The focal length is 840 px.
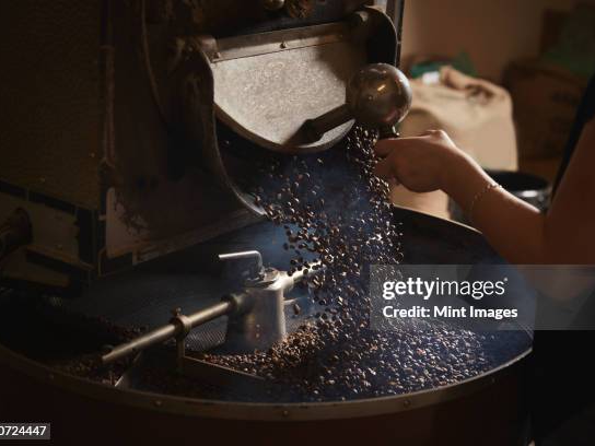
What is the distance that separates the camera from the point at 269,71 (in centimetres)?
109

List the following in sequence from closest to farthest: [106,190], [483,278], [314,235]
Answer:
[106,190] → [314,235] → [483,278]

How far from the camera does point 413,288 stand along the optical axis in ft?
4.68

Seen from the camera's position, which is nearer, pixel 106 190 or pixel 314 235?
pixel 106 190

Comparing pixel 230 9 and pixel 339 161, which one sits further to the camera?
pixel 339 161

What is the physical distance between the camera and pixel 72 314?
1.31 meters

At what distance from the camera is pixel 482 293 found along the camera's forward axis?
1480 millimetres

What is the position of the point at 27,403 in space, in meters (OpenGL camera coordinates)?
(-0.33, -0.22, -1.04)

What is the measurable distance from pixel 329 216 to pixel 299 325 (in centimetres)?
23

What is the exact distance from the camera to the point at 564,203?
3.10 ft

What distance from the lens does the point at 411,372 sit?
3.90ft

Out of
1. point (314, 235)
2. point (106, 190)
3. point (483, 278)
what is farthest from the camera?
point (483, 278)

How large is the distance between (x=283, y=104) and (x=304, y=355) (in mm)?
359

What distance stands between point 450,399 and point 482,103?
7.49 ft

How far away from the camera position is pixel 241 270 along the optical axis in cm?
127

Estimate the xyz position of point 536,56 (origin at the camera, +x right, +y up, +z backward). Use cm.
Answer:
(129, 90, -454)

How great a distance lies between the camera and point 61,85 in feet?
3.28

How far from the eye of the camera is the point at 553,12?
15.0 feet

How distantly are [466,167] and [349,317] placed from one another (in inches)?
11.5

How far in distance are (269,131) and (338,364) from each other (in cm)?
34

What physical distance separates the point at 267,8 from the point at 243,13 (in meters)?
0.03

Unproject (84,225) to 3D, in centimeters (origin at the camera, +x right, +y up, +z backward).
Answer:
(-25, 0, -101)
